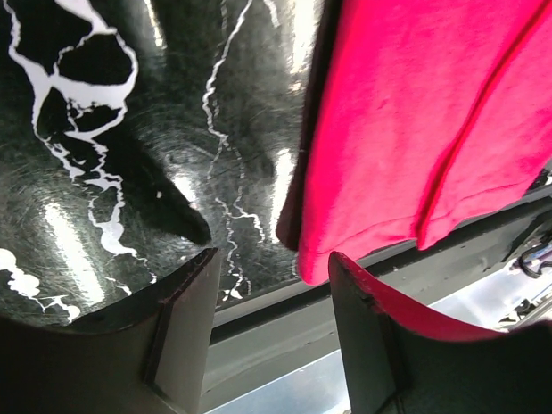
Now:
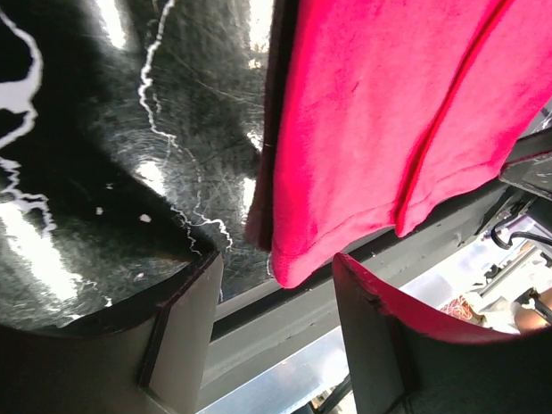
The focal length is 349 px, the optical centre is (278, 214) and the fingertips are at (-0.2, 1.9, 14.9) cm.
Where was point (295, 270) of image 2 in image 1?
[319, 268]
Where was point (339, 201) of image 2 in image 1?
[363, 208]
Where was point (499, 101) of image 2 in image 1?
[523, 126]
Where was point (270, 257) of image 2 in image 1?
[297, 256]
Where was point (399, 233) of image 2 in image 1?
[420, 246]
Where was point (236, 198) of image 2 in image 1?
[271, 196]
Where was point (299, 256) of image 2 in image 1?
[322, 255]
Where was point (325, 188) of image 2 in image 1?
[351, 194]
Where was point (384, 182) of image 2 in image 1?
[407, 195]
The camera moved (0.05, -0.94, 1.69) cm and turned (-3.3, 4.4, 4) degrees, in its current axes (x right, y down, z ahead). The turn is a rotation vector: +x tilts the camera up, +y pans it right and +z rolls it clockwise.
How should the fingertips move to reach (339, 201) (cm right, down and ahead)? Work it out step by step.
Same point in image 1: (363, 208)
Lens distortion: small
Without the rotation = (363, 208) rotated by (3.3, -4.4, -4) degrees = (334, 183)
Parallax in y = 183 - 201 = -18 px
Pixels from centre = 183 - 214 = -31 px
Depth = (focal length * move down - pixels from centre * move ahead) / parallax = (349 * (-0.94) - (-31) * 1.69) / (-18) = (-328.06 - (-52.39)) / (-18) = -275.67 / (-18) = 15.3 cm
Right of the camera = (x - centre x) * depth / focal length = (339 - 278) * 15.3 / 349 = 2.7 cm
Down from the camera = (y - centre y) * depth / focal length = (201 - 214) * 15.3 / 349 = -0.6 cm
Offset = (right, down, depth) - fingertips = (2.7, -0.6, 15.3) - (-0.2, 1.9, 14.9) = (2.9, -2.5, 0.4) cm
Between the fingers? no
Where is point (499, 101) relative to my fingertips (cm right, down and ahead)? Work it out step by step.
Same point in image 1: (523, 126)
Lens distortion: small
Without the rotation = (523, 126) rotated by (3.3, -4.4, -4) degrees = (482, 94)
Parallax in x = 482 - 499 = -17 px
Pixels from centre = 482 - 278 = 204 px
Depth = (focal length * move right - pixels from centre * move ahead) / parallax = (349 * 0.05 - 204 * 1.69) / (-17) = (17.45 - 344.76) / (-17) = -327.31 / (-17) = 19.3 cm
Right of the camera ≈ 12.4 cm
Down from the camera ≈ -6.4 cm
Offset = (right, down, depth) - fingertips = (12.4, -6.4, 19.3) - (-0.2, 1.9, 14.9) = (12.6, -8.3, 4.4) cm
Between the fingers? no
